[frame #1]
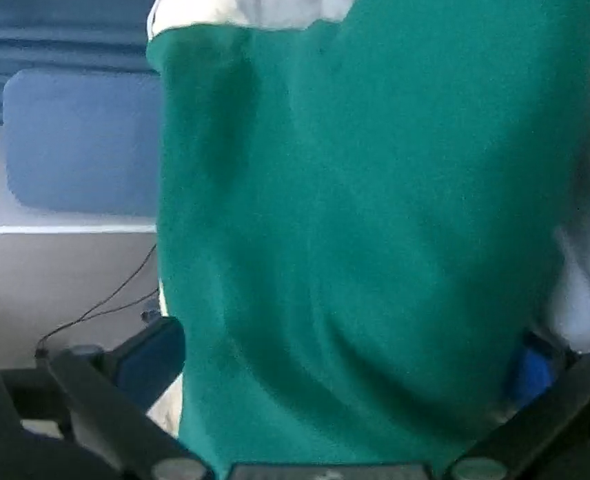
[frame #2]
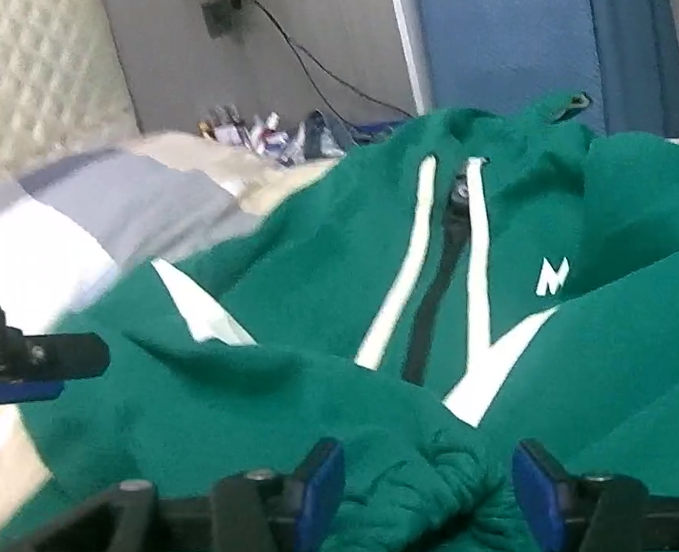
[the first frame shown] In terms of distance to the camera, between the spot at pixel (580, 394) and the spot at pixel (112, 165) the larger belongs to the spot at pixel (112, 165).
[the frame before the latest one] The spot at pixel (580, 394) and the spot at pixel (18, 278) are 5.0 feet apart.
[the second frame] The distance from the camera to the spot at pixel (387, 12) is 4.1 feet.
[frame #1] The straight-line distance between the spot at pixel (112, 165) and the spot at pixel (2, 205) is 1.3 feet.
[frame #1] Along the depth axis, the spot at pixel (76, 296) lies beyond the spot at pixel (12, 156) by 0.7 feet.
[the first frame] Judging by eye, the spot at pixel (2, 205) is 4.4 feet from the camera.
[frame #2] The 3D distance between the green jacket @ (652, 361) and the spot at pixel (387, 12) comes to 4.0 feet.
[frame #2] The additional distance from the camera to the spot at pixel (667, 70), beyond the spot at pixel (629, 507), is 5.4 feet.
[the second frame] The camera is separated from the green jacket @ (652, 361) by 0.7 feet.
